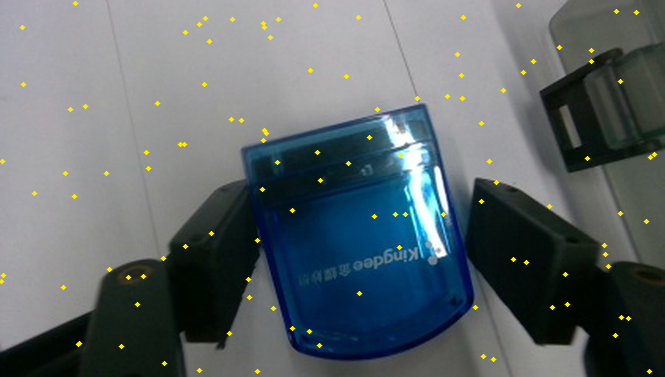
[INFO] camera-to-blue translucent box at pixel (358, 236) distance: 0.09 meters.
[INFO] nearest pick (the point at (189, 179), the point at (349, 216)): The point at (349, 216).
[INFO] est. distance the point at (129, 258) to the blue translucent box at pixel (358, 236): 0.07 meters.
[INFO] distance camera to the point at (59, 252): 0.11 meters.
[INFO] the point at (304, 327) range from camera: 0.08 meters.
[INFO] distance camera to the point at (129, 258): 0.11 meters.
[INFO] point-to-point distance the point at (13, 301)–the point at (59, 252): 0.02 meters.
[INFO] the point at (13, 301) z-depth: 0.11 meters.
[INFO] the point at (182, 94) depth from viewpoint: 0.11 meters.
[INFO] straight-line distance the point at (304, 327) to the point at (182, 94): 0.08 meters.
